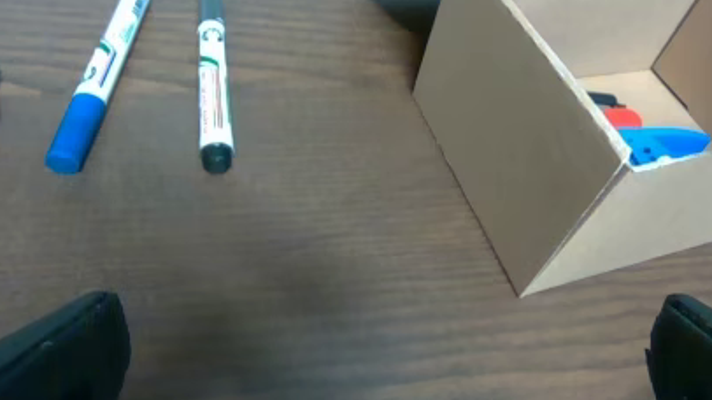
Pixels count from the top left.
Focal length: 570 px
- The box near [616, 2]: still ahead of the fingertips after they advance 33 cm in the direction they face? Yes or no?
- no
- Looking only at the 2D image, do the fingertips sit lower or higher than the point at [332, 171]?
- lower
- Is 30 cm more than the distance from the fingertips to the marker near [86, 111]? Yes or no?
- yes
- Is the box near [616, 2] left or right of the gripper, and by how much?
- 13.6 cm right
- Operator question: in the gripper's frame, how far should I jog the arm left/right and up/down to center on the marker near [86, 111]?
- 13.9 cm left, 3.9 cm down
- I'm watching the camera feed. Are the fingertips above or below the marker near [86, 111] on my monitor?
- below
